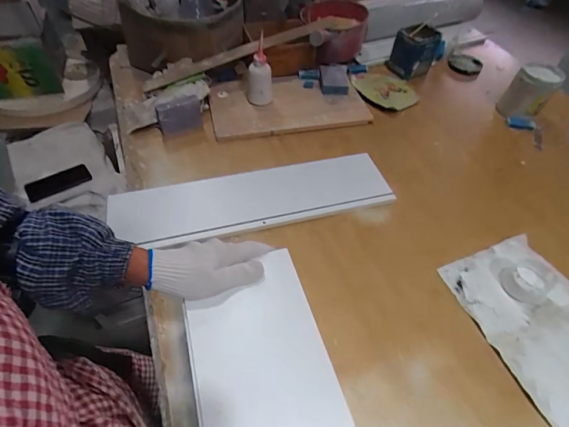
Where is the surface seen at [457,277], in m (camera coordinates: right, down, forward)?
(0.302, 0.112, 0.580)

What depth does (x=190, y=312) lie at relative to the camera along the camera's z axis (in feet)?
1.301

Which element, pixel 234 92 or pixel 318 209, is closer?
pixel 318 209

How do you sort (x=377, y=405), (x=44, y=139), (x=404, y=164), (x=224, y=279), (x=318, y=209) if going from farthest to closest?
(x=44, y=139) → (x=404, y=164) → (x=318, y=209) → (x=377, y=405) → (x=224, y=279)

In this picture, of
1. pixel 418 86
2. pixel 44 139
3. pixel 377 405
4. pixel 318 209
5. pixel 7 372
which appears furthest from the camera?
pixel 44 139

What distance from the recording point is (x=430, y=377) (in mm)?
471

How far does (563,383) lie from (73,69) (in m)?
1.761

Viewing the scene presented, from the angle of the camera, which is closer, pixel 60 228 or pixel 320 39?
pixel 60 228

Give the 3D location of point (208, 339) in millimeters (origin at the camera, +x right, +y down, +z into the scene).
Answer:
(-87, 145, 383)

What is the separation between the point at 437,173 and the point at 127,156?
2.315 feet

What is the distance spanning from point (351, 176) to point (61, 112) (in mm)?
1157

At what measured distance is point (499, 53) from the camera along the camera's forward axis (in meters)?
1.124

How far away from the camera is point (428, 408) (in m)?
0.452

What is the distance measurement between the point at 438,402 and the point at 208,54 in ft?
2.991

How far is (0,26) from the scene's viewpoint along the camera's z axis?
3.611ft

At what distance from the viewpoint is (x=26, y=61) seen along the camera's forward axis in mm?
1151

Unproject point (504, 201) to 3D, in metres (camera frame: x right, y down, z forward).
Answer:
(0.464, -0.025, 0.699)

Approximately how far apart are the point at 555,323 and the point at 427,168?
36.9 centimetres

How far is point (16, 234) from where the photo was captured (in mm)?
338

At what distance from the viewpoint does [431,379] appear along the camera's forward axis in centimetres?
47.1

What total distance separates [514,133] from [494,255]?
15.03 inches

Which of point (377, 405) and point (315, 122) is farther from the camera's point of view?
point (315, 122)

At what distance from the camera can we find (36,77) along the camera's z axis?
1189 millimetres
